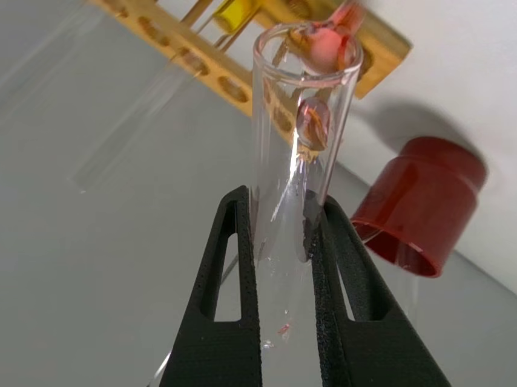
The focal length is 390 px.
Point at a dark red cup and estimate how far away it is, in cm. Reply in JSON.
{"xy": [420, 206], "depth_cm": 28.5}
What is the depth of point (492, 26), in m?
0.199
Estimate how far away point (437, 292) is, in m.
0.473
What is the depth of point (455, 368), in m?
0.469
